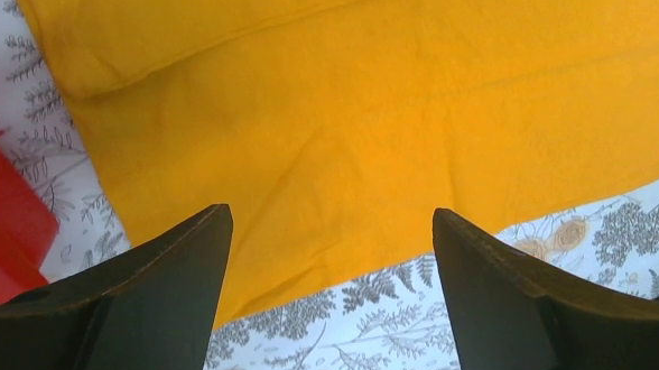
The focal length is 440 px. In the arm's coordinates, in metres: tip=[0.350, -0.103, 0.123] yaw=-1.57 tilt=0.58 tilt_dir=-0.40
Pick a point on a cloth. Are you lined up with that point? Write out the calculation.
Cloth: at (339, 64)
Going straight down, the gripper lands at: (286, 135)
Gap right in the picture ~ 0.029 m
Gap up in the picture ~ 0.038 m
Picture right, in the arm's axes = (cos(yaw), sin(yaw)) = (cos(-1.57), sin(-1.57)) = (0.001, -1.000)
Picture up, in the arm's axes = (-sin(yaw), cos(yaw)) = (1.000, 0.001)
Move = gap right * picture right + gap up * picture up = 0.029 * (0.001, -1.000) + 0.038 * (1.000, 0.001) = (0.038, -0.029) m
Target = tip + move = (0.350, -0.103) + (0.038, -0.029) = (0.388, -0.132) m
Distance to move = sqrt(0.038**2 + (-0.029)**2) = 0.048 m
Lined up (within 0.02 m)? 0.048 >= 0.02, so no
